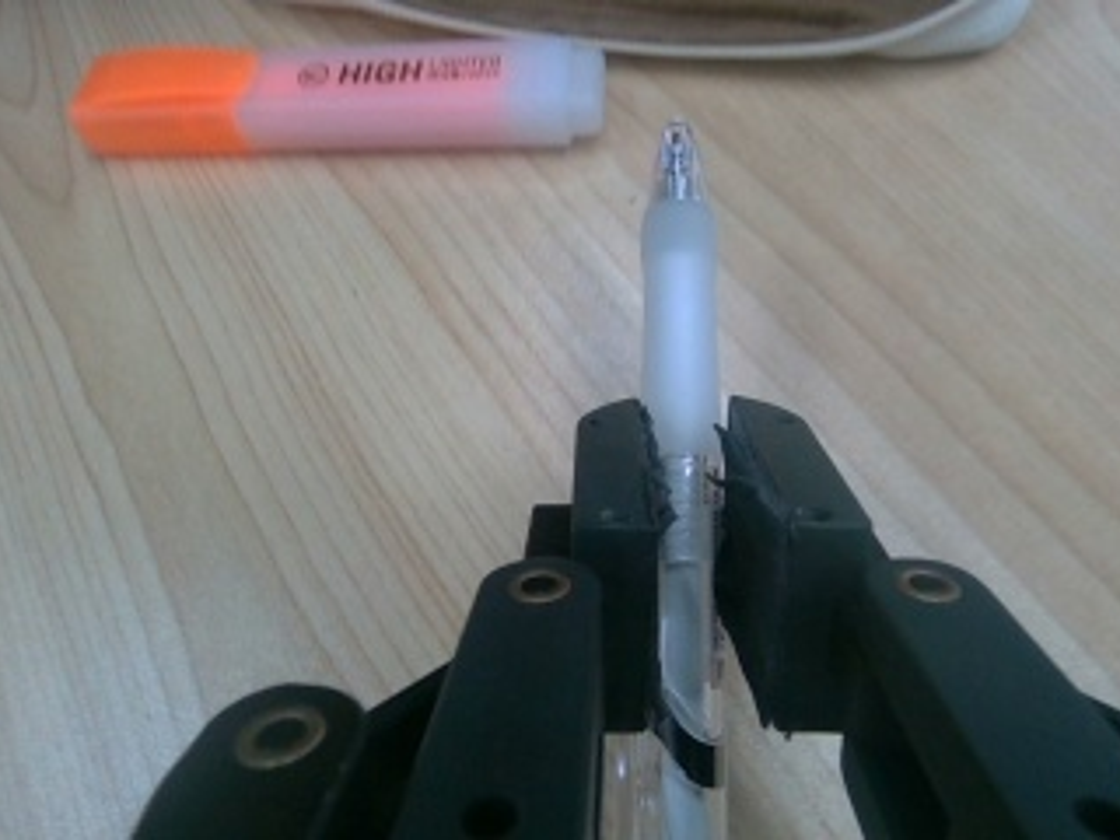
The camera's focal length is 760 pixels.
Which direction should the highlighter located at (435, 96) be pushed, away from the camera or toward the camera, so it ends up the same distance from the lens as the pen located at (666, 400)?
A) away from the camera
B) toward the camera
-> B)
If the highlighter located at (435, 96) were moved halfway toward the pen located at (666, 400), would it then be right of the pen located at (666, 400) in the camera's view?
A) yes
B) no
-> B)
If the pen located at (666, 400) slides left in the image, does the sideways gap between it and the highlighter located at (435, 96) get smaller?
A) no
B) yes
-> B)
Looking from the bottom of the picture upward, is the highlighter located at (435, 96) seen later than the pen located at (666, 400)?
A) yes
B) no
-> A)
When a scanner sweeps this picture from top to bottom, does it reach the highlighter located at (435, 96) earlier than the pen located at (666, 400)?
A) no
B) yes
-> B)
